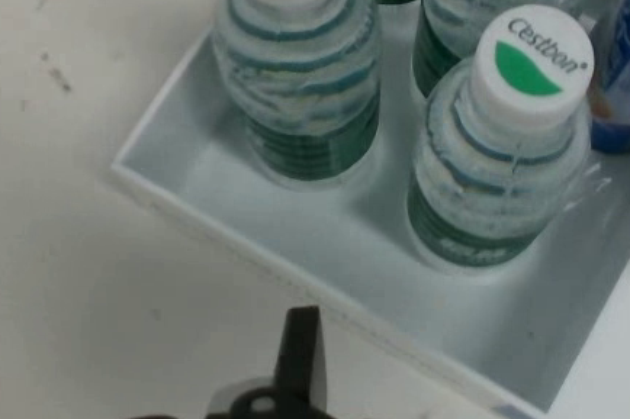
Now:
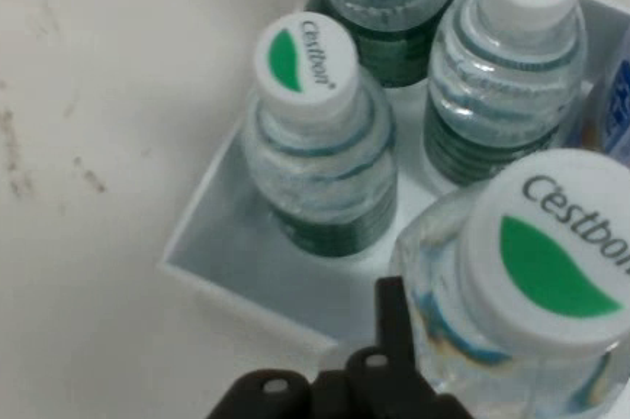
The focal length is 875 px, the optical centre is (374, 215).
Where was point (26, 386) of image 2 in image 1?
out of view
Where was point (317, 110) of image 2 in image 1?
out of view
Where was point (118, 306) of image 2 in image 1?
[75, 213]
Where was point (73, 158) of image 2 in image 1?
[40, 54]
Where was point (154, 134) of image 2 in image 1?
[128, 35]
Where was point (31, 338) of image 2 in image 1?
out of view
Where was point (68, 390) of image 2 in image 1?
[16, 296]
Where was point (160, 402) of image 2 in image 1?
[111, 316]
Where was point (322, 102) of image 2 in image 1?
out of view
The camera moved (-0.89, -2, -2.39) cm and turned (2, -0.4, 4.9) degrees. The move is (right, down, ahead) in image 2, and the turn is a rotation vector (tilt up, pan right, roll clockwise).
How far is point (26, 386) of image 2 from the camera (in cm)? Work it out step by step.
Same point in image 1: out of view, so can't triangulate
Depth: about 42.7 cm
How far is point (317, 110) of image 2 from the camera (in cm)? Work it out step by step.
Same point in image 1: out of view, so can't triangulate
Depth: about 26.9 cm
